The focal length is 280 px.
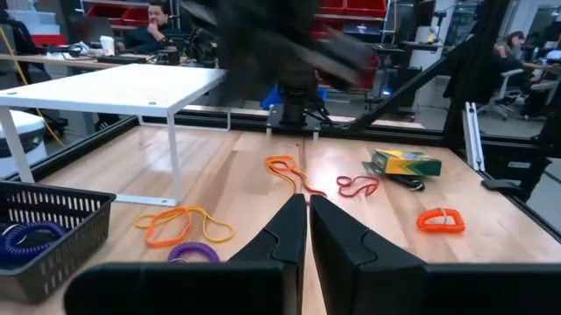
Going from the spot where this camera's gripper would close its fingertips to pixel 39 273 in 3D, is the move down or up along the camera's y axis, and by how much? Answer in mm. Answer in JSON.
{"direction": "down", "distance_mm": 72}

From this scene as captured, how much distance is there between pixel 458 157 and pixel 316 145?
0.31m

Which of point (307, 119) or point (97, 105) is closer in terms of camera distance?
point (97, 105)

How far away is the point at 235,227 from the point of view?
0.35 meters

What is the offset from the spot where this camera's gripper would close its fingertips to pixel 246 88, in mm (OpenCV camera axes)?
(-40, -79, 128)

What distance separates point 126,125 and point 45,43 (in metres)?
2.17

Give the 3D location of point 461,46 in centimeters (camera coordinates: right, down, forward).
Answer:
(35.8, -22.7, 56.3)

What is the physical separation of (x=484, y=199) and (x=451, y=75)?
0.29 meters

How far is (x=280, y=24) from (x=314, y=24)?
0.095ft

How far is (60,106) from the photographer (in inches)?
12.98

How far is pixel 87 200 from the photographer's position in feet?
1.01

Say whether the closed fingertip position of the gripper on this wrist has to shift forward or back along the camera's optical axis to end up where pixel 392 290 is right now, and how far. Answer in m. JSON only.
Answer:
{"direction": "back", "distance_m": 0.066}

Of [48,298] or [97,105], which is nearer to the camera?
[48,298]

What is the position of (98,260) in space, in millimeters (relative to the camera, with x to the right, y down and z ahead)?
(-190, 104, 291)

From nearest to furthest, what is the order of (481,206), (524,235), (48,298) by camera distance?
(48,298) → (524,235) → (481,206)

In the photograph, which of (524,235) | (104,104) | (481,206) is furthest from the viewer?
(481,206)

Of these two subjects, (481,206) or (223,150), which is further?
(223,150)

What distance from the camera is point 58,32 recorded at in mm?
2171

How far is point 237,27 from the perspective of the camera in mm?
231

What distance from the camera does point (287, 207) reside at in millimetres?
92

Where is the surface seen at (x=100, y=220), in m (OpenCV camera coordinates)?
(-0.187, 0.063, 0.289)

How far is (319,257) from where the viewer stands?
0.294 ft

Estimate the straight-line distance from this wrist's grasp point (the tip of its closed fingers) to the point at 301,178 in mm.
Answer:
369

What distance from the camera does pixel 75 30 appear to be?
2255 millimetres

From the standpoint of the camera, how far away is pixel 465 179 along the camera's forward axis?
507mm

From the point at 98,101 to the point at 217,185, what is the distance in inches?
7.57

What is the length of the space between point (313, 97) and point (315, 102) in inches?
1.45
